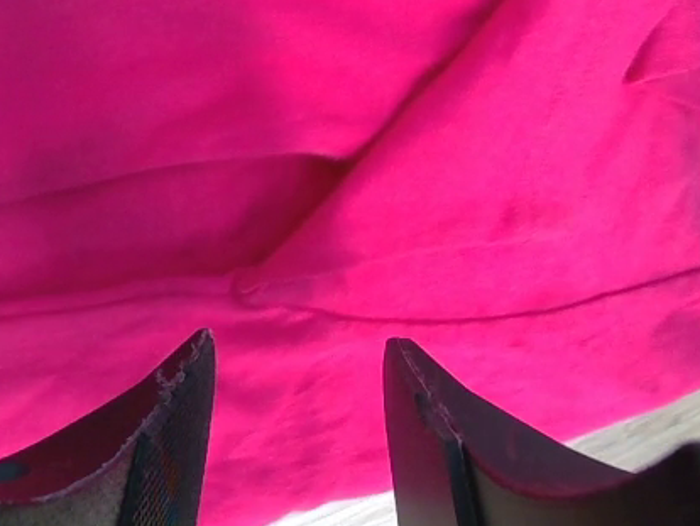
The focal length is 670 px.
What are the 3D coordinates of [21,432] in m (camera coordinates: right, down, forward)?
(-0.076, 0.039, 0.148)

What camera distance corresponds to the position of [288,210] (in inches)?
6.30

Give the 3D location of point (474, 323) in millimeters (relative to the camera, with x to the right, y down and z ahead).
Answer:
(36, 18, 198)

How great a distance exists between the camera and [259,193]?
155 mm

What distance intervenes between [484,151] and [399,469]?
0.083 m

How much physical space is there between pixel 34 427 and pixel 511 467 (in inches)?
4.69

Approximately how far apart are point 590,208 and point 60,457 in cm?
16.8

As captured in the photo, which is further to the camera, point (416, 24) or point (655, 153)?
point (655, 153)

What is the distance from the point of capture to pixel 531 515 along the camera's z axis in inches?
2.06

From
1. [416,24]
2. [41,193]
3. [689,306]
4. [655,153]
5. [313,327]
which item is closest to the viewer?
[41,193]

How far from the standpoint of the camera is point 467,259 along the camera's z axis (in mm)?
189

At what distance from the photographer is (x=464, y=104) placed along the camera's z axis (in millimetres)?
158

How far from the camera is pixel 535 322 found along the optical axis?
0.681ft

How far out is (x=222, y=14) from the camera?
132 millimetres

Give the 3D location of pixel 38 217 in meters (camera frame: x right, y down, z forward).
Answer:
(-0.063, -0.009, 0.131)

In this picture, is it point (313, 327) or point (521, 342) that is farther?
point (521, 342)

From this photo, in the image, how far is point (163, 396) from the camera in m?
0.103

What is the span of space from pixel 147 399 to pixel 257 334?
0.068 metres

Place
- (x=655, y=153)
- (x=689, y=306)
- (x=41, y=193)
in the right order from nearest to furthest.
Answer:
(x=41, y=193)
(x=655, y=153)
(x=689, y=306)

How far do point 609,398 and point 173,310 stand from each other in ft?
0.494

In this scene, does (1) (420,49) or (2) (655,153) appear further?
(2) (655,153)

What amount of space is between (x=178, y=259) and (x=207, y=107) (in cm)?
3.6

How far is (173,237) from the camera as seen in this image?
14.8 cm
